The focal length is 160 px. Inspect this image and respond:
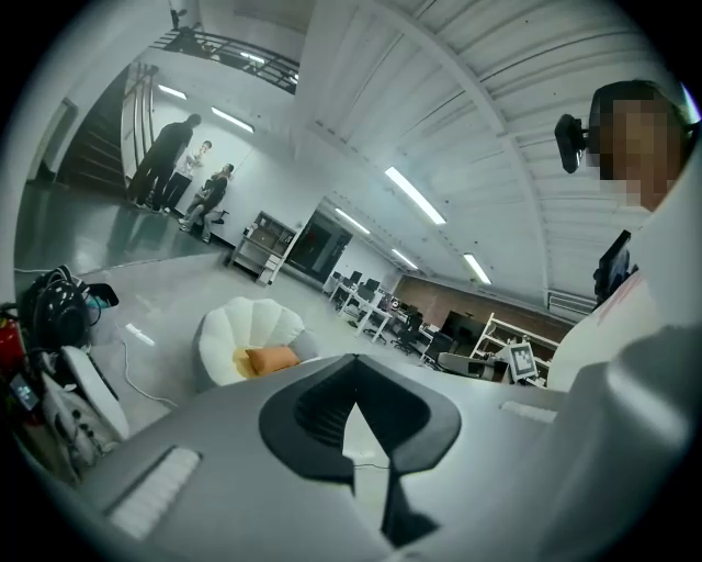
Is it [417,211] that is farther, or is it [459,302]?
[459,302]

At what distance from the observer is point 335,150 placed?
2294 mm

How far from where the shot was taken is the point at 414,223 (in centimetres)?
357.3

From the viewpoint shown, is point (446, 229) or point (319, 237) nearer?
point (446, 229)

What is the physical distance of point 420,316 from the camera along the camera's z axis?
4.73 meters

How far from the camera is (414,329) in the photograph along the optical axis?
4.77 meters

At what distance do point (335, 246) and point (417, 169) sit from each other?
4221mm

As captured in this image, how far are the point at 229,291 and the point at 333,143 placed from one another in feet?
9.06

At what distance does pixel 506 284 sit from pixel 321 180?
5.15 metres

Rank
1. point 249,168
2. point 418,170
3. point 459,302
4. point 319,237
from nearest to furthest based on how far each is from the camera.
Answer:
point 418,170
point 249,168
point 459,302
point 319,237

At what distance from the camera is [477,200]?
1911mm

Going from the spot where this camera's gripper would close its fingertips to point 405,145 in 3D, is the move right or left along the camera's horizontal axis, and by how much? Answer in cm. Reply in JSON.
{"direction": "right", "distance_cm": 66.5}

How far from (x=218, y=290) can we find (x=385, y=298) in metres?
3.02

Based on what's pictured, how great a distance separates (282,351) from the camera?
100.2 cm

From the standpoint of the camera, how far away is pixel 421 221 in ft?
9.99

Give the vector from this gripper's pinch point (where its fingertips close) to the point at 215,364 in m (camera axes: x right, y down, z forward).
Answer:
(-0.688, 0.385, 0.502)

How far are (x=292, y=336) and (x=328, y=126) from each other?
2954 mm

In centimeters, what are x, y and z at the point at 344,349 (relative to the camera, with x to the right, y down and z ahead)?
(-15.0, 120.7, 256.0)

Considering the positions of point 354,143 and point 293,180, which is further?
point 293,180

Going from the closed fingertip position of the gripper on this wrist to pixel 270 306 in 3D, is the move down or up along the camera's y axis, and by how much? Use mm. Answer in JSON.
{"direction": "down", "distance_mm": 187}

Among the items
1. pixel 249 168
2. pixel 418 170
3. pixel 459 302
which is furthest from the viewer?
pixel 459 302

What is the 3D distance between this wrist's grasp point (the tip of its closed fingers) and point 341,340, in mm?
2952

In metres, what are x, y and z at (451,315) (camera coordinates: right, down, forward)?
(2.863, 1.173, 4.394)

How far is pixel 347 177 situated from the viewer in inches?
127.41

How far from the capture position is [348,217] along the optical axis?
4.37 m

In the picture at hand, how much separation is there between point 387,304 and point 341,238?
11.028ft

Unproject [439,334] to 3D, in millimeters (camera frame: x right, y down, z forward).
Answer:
(1891, 1300, 3325)
